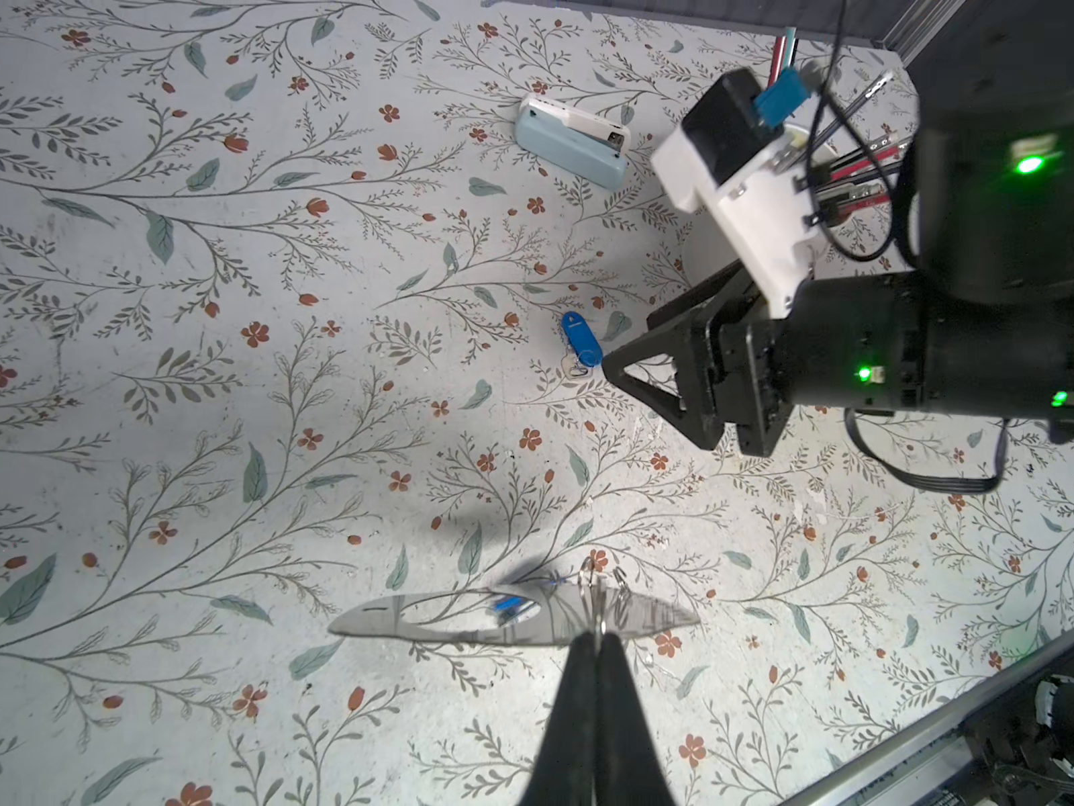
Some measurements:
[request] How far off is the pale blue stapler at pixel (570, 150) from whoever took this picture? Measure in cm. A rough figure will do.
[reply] Roughly 40 centimetres
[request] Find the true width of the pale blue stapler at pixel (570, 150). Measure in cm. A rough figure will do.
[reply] Roughly 5 centimetres
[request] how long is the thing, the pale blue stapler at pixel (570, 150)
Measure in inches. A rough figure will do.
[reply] Roughly 4 inches
